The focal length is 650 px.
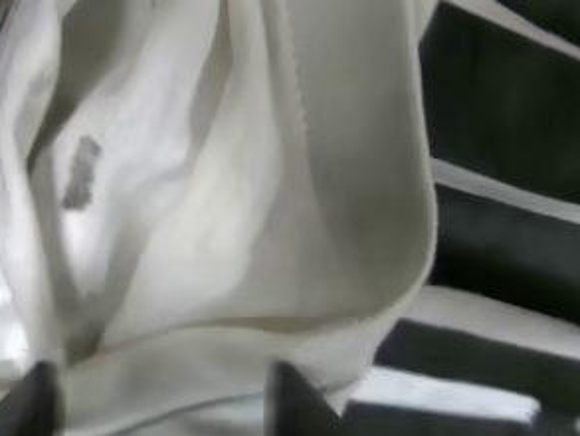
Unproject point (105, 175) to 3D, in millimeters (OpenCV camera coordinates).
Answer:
(-29, -7, 97)

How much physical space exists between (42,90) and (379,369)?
8.1 centimetres

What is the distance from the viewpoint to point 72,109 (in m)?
0.092

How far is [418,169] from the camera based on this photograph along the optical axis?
11.1 cm

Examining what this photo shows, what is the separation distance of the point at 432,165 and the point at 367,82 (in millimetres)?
20

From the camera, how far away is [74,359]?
0.346 feet

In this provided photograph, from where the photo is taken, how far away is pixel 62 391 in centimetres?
10.4

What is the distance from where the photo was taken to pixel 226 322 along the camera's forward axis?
112mm

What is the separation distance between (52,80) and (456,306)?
83 mm

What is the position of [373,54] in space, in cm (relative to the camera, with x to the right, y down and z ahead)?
(1.3, -2.5, 10.2)

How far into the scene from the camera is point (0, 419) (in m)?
0.071

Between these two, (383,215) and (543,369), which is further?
(543,369)

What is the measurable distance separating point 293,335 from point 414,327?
0.025 meters

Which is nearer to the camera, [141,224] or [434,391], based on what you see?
[141,224]

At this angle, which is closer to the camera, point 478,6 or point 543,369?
point 478,6

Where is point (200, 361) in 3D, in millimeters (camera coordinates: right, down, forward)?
(-15, 24, 110)

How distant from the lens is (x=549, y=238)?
12.7 cm

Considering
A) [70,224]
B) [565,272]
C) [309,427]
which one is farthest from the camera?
[565,272]

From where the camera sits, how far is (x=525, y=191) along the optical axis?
12.1 cm

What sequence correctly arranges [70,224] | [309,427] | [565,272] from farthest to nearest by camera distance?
[565,272], [70,224], [309,427]

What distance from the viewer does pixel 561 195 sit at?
12.4 cm

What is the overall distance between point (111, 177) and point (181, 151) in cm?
1.2

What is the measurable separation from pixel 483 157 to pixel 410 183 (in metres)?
0.014
